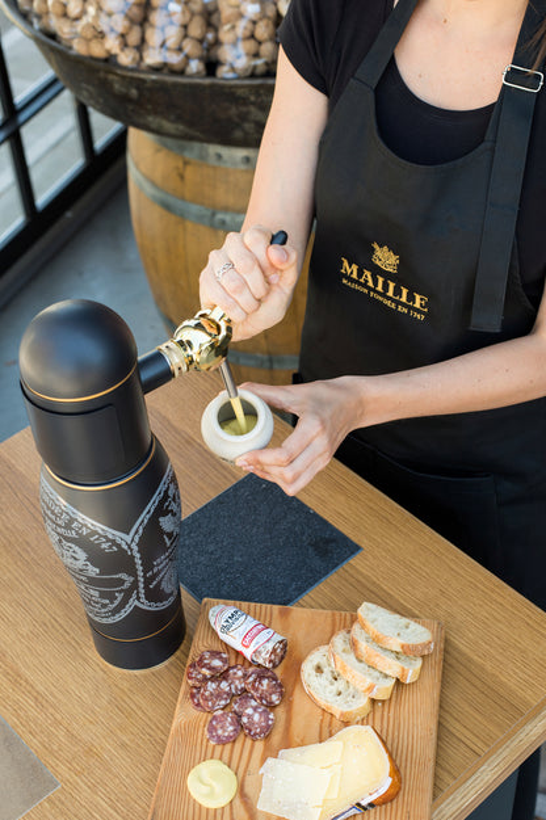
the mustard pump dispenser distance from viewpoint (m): 1.4
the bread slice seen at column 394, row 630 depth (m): 1.6
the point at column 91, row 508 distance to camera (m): 1.4
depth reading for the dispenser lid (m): 1.3
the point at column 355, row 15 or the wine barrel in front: point at column 355, row 15
